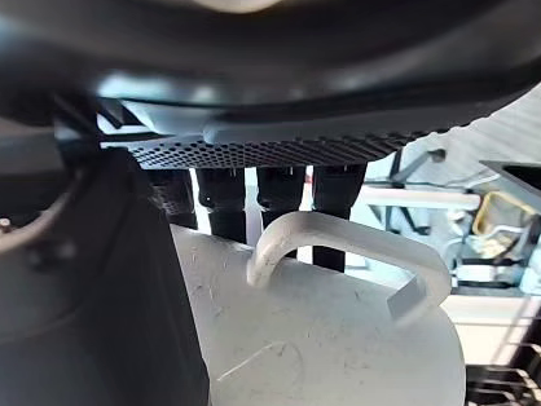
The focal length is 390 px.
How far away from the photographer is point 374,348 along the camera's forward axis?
0.11 meters

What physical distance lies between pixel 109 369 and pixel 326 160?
6.0 cm

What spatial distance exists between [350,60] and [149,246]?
1.61 inches

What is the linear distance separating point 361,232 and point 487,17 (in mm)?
71

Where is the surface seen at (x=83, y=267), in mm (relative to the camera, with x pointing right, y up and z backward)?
(-25, -9, -51)

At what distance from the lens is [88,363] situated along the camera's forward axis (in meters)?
0.05

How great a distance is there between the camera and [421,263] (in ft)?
0.37

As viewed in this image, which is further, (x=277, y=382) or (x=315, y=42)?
(x=277, y=382)

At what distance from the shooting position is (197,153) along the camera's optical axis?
8.1 centimetres

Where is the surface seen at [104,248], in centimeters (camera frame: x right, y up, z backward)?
(-2.3, -0.7, -5.4)

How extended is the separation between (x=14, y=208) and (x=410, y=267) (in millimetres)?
98

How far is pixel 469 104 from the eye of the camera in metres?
0.07

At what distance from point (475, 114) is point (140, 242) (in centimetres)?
6.0

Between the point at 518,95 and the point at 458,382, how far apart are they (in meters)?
0.09

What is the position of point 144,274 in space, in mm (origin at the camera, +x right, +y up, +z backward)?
(-20, -11, -61)

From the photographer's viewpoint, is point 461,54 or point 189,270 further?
point 189,270

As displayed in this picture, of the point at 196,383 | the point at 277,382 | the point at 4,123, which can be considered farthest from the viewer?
the point at 277,382

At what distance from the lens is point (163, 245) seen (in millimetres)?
67

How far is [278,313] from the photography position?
0.374 ft

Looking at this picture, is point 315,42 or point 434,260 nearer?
point 315,42

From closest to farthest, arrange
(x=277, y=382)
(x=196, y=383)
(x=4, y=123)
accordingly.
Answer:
(x=4, y=123) < (x=196, y=383) < (x=277, y=382)

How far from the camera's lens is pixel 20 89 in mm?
52

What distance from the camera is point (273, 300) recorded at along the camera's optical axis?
0.380ft
